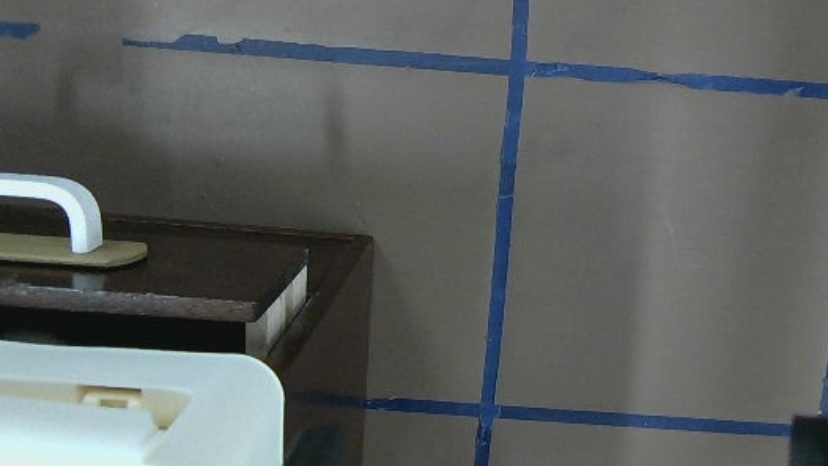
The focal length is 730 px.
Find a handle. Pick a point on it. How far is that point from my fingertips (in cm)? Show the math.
Where the fingertips would meet: pixel (560, 436), depth ≈ 16.0 cm
Handle: pixel (65, 192), depth ≈ 35.5 cm
Ahead = object depth - fingertip depth = 35.5 - 16.0 = 19.5 cm
Right of the fingertips ≈ -22.7 cm
Down from the fingertips ≈ -4.8 cm
Straight-line distance = √(ahead² + right² + down²) = √(19.5² + (-22.7)² + (-4.8)²) = 30.3 cm
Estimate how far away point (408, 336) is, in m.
0.502
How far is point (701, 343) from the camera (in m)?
0.505
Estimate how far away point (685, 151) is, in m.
0.478
